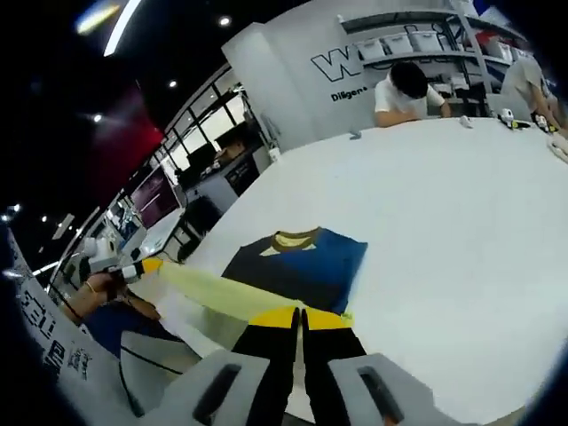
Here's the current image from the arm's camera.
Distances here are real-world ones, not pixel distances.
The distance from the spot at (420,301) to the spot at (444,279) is 2.8 centimetres.
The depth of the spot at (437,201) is 13.6 centimetres.
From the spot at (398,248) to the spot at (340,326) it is 7.7 centimetres.
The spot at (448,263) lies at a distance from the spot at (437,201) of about 5.9 centimetres.
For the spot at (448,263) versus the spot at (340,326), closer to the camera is the spot at (340,326).
